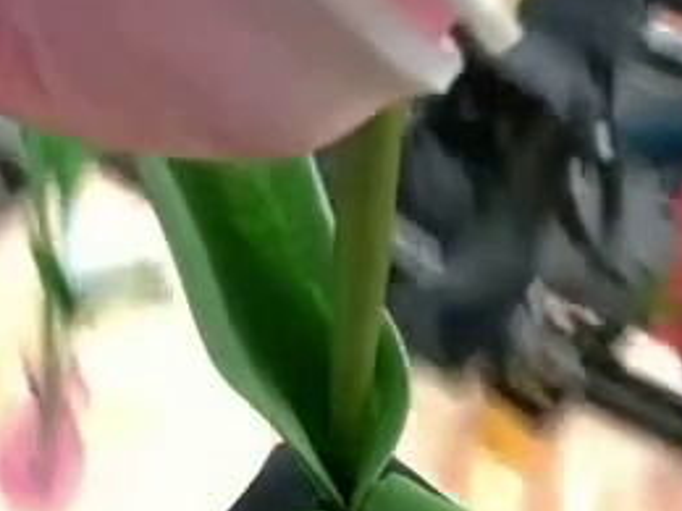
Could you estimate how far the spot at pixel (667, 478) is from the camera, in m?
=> Roughly 0.846 m from the viewpoint.
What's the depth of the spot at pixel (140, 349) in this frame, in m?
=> It's 0.710 m away.
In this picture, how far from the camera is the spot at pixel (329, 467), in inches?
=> About 3.7 in.
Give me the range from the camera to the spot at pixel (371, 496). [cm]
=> I'd estimate 8.9 cm.
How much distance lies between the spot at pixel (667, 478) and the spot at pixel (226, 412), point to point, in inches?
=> I'd say 17.7 in.
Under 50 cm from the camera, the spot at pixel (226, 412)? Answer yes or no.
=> No
